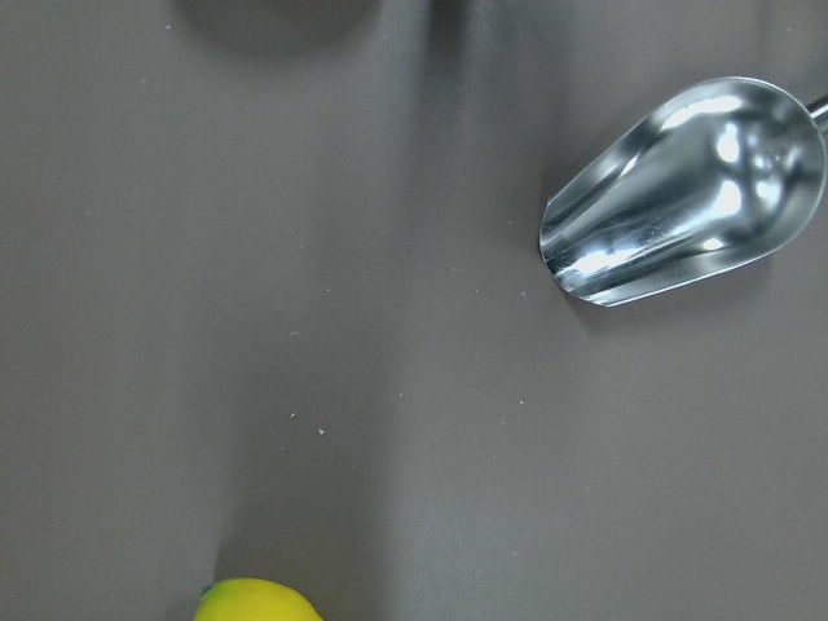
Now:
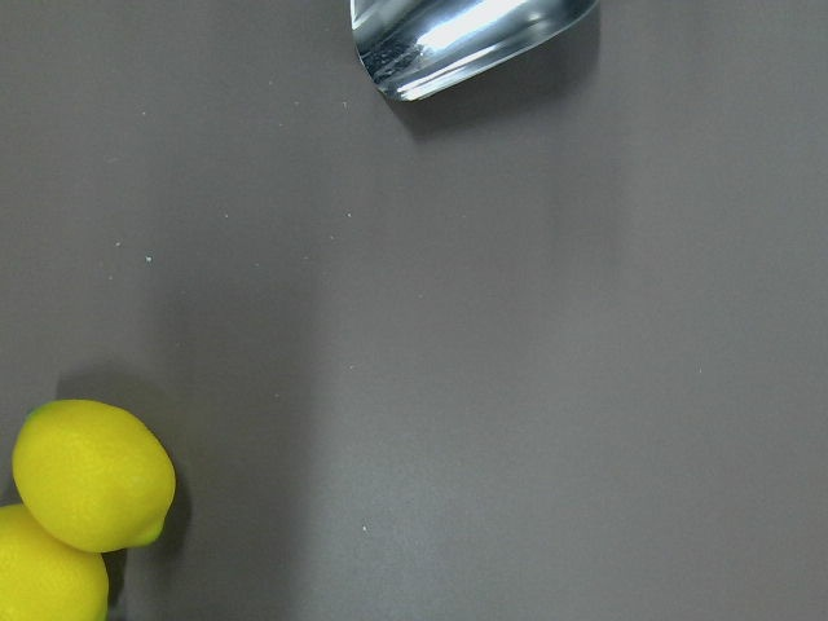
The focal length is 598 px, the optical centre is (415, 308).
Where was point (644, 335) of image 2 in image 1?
[808, 538]
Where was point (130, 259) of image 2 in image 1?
[303, 431]
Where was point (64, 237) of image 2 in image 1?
[239, 405]
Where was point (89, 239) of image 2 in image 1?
[264, 409]
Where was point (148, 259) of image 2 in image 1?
[321, 432]
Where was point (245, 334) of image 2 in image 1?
[411, 513]
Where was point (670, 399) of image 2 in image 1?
out of view
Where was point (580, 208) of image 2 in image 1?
[748, 409]
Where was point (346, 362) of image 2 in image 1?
[510, 548]
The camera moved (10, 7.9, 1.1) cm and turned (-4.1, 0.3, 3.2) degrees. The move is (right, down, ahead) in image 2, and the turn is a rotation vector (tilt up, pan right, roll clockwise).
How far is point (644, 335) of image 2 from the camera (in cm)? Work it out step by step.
In image 1: (808, 538)
Lens distortion: small
With the camera's turn undone = (808, 538) rotated by (4.1, -0.3, -3.2) degrees = (805, 468)
Parallax in x = 805 − 644 = 161 px
Pixels from centre = 805 − 415 = 390 px
Depth = (focal length × move right − pixels from centre × move ahead) / parallax = (598 × 10 − 390 × 1.1) / 161 = (5980 − 429) / 161 = 5551 / 161 = 34.5 cm
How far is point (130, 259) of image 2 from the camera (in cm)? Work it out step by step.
In image 1: (303, 431)
Lens distortion: small
With the camera's turn undone = (303, 431) rotated by (4.1, -0.3, -3.2) degrees = (307, 393)
Parallax in x = 307 − 130 = 177 px
Pixels from centre = 307 − 415 = -108 px
Depth = (focal length × move right − pixels from centre × move ahead) / parallax = (598 × 10 − (-108) × 1.1) / 177 = (5980 − (-118.8)) / 177 = 6098.8 / 177 = 34.5 cm
